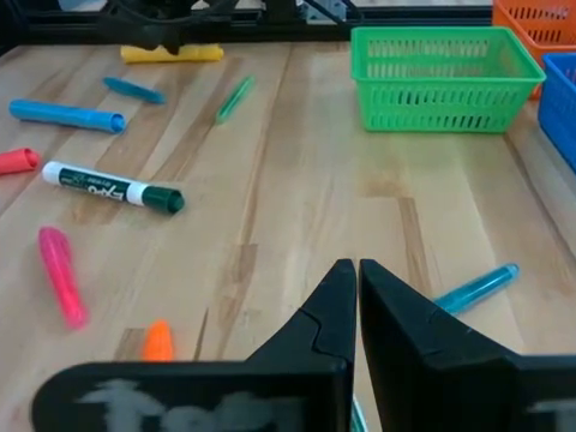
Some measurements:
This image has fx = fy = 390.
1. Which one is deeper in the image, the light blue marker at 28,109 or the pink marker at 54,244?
the light blue marker
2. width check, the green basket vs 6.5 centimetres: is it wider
yes
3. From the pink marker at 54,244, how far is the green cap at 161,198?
roughly 7.2 centimetres
